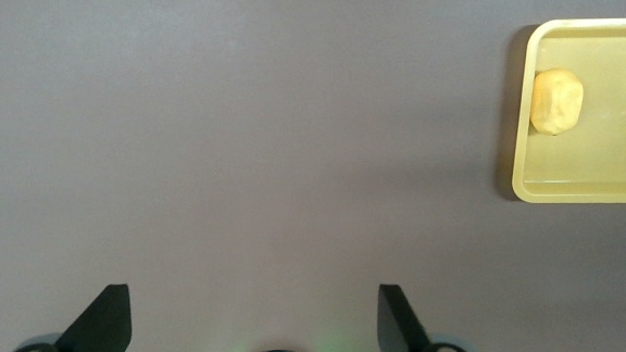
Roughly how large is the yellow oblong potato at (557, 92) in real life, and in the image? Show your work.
Actual span ≈ 9.1 cm
Edge pixels: (553, 133), (560, 68)
Span in pixels = sqrt((560 - 553)^2 + (133 - 68)^2) = 65 px
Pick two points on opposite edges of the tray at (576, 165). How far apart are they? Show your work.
Actual span ≈ 26.3 cm
Edge pixels: (568, 20), (568, 202)
Span in pixels = 202 - 20 = 182 px
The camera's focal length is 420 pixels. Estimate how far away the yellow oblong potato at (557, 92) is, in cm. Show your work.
Distance = focal length * actual span / span in pixels = 420 * 9.1 / 65 = 58.8 cm
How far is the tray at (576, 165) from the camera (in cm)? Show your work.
Distance = focal length * actual span / span in pixels = 420 * 26.3 / 182 = 60.7 cm
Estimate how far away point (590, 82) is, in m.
0.600
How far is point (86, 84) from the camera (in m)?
0.642
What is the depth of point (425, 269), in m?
0.678
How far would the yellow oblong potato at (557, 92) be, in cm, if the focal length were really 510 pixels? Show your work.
Distance = focal length * actual span / span in pixels = 510 * 9.1 / 65 = 71.4 cm
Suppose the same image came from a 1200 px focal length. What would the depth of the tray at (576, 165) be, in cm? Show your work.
Distance = focal length * actual span / span in pixels = 1200 * 26.3 / 182 = 173.4 cm
